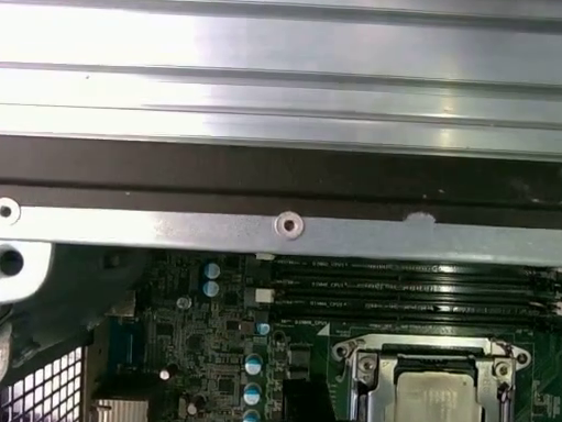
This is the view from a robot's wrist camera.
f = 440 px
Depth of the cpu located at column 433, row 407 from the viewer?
About 21.2 cm.

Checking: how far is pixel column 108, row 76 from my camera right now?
About 25.8 cm.

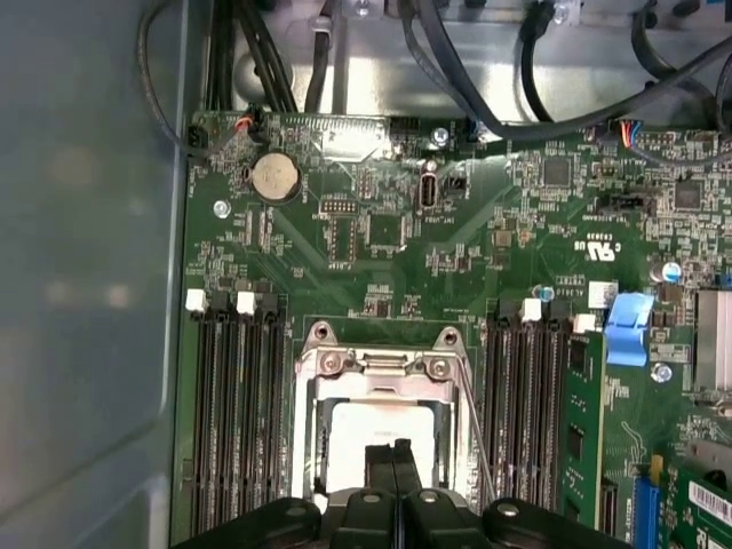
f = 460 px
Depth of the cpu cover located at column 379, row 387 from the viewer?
About 19.0 cm.

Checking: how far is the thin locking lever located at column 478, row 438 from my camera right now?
About 19.4 cm.

